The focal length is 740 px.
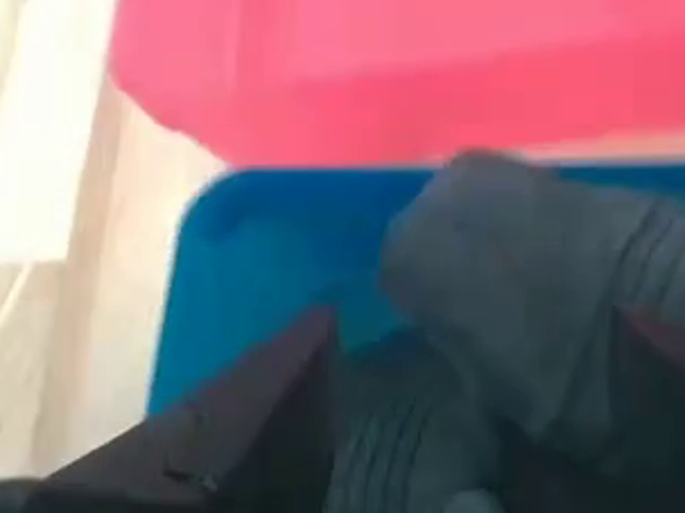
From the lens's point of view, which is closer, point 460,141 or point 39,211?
point 460,141

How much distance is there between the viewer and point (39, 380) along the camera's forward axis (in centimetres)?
27.9

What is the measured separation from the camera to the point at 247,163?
0.260 meters

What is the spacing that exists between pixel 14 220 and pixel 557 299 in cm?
23.7

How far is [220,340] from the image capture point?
21.3 centimetres

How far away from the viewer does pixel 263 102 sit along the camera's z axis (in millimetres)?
218

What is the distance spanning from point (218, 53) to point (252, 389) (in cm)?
23.2

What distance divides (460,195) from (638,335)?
70 mm

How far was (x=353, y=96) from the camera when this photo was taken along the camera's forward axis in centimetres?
21.9

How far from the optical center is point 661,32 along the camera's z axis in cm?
19.0

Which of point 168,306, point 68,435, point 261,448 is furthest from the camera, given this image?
point 68,435

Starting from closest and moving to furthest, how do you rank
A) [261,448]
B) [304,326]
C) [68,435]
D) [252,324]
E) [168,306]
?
[261,448], [304,326], [168,306], [252,324], [68,435]

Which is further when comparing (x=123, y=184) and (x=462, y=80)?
(x=123, y=184)

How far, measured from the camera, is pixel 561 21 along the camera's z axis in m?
0.268

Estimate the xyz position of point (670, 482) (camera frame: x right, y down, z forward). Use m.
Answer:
(0.038, 0.026, 0.083)

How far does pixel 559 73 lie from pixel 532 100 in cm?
1.7

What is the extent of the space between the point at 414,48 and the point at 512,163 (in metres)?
0.139

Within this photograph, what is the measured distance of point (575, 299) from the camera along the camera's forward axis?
0.140m

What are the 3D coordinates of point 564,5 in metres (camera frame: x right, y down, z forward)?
(0.085, -0.097, 0.269)

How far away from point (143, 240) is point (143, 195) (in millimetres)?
19

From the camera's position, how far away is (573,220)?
144mm

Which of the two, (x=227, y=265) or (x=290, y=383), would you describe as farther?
(x=227, y=265)

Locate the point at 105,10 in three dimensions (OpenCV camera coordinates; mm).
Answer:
(-105, -110, 330)
